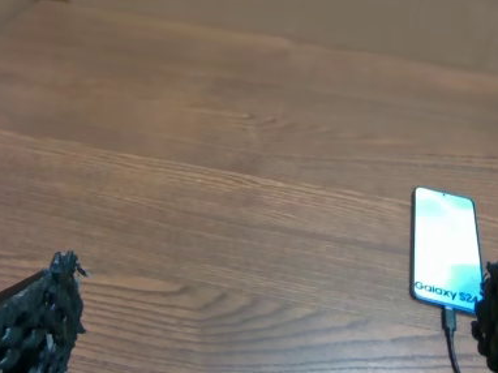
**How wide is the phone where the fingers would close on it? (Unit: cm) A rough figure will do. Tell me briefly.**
About 8 centimeters, judging by the image.

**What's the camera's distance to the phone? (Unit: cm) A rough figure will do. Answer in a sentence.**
The camera is 45 centimeters from the phone.

